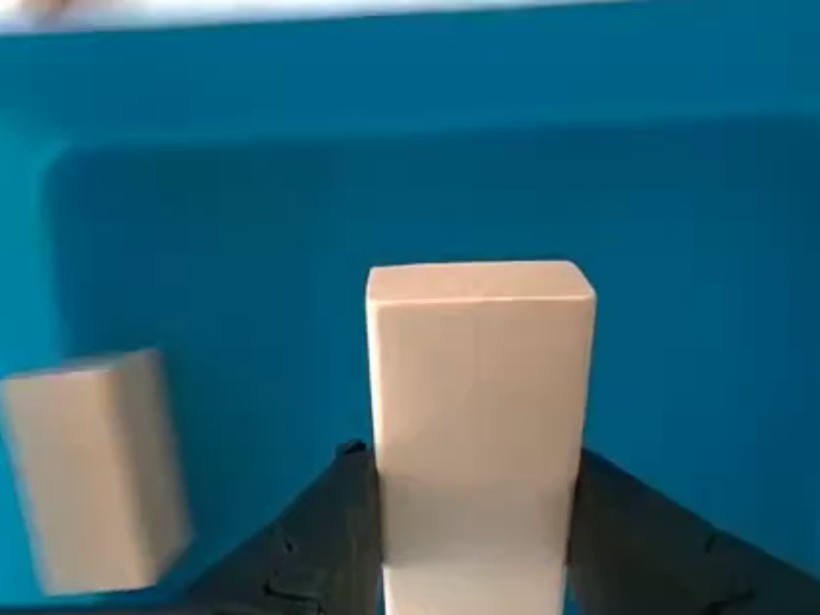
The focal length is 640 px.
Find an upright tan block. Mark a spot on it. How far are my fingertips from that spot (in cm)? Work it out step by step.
Where the fingertips would meet: at (474, 473), depth ≈ 11.0 cm
Upright tan block: at (479, 445), depth ≈ 8.9 cm
Forward = object depth - fingertip depth = 8.9 - 11.0 = -2.1 cm
Right of the fingertips ≈ -0.1 cm
Down from the fingertips ≈ -0.7 cm
Total distance = √(forward² + right² + down²) = √((-2.1)² + (-0.1)² + (-0.7)²) = 2.2 cm
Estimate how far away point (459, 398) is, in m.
0.09
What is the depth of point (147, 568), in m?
0.17
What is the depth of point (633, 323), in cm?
18.5
